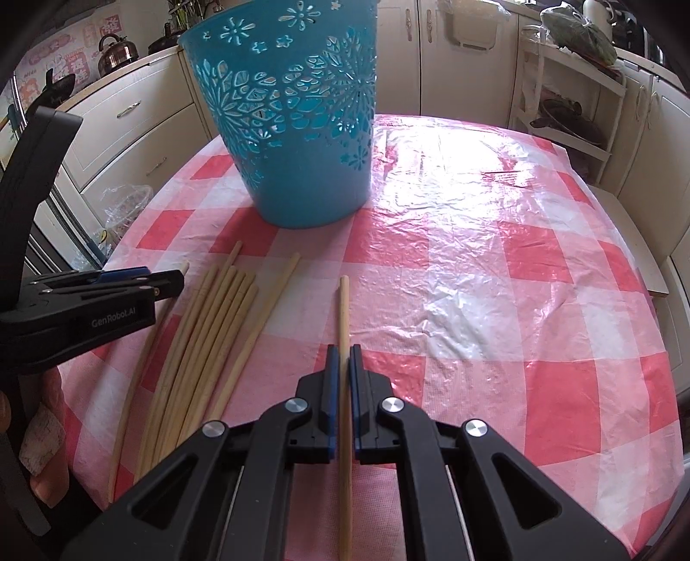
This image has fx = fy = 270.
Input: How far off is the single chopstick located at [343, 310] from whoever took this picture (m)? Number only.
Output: 0.145
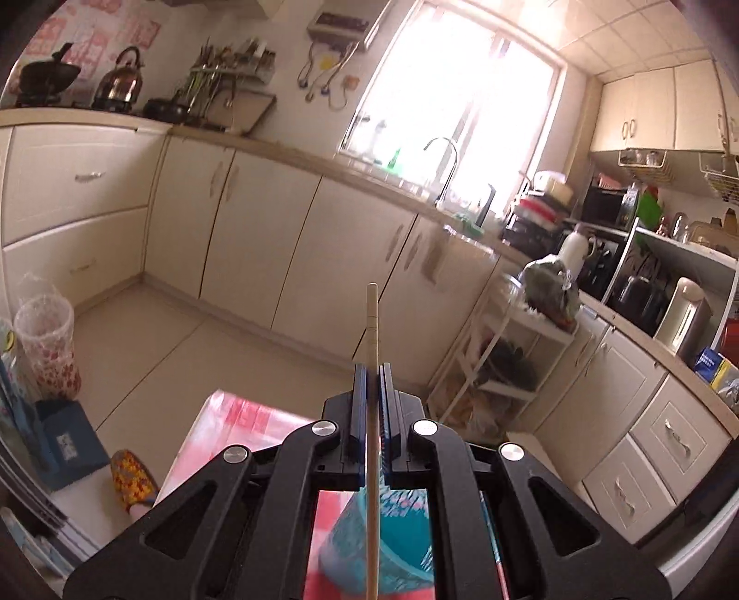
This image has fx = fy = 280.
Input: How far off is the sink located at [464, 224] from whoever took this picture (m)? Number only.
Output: 0.966
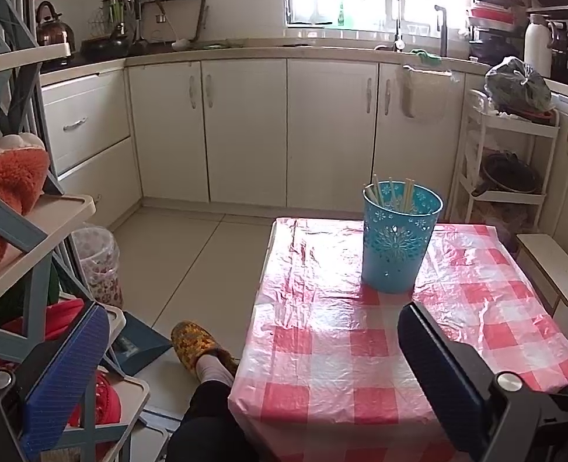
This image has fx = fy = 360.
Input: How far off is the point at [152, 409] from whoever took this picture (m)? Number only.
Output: 0.809
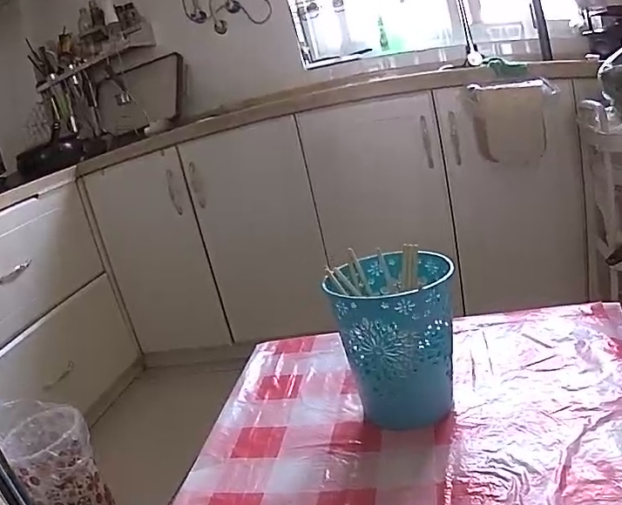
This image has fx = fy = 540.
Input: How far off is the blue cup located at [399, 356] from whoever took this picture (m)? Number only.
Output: 0.494
